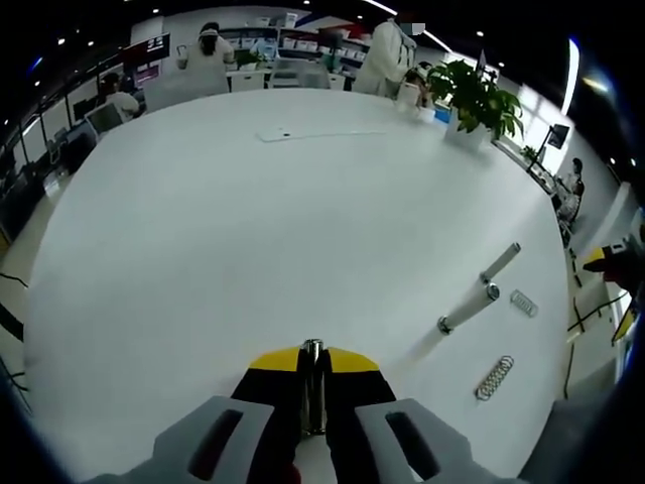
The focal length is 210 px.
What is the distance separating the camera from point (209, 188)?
0.703 feet

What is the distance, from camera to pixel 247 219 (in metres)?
0.19

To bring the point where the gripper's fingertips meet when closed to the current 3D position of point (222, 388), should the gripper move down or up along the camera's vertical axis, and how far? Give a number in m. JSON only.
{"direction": "down", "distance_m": 0.025}

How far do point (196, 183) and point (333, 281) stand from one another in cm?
19.8

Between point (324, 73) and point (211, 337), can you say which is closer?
point (211, 337)

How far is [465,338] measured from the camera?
139 mm

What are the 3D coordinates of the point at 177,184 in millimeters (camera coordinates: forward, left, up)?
(215, 173, 83)

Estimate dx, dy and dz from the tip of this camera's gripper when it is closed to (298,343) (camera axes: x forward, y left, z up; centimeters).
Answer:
(1.2, 1.5, 0.0)

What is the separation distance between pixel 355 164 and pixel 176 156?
0.917ft

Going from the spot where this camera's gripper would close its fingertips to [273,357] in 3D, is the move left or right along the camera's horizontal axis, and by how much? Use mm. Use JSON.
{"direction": "left", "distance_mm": 24}

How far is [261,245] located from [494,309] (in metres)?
0.24

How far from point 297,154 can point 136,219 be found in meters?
0.23

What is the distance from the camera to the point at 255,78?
1.87m

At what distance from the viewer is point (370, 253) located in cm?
18.3

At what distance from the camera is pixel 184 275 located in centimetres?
14.4

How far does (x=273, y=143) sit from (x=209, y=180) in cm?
13.3

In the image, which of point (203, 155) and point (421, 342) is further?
point (203, 155)

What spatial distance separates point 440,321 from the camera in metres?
0.14

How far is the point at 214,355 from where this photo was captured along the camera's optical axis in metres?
0.11

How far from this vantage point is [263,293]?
0.479 ft

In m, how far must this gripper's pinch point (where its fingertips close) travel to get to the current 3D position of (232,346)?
0.06

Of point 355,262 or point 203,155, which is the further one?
point 203,155

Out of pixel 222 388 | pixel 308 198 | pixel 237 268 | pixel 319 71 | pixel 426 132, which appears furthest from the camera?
pixel 319 71

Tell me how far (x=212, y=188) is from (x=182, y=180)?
0.171ft

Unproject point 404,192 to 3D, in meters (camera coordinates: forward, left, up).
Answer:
(0.261, -0.117, 0.079)

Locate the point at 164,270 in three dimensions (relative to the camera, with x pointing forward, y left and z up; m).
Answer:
(0.142, 0.125, -0.016)

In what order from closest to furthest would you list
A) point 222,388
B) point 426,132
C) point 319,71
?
point 222,388
point 426,132
point 319,71
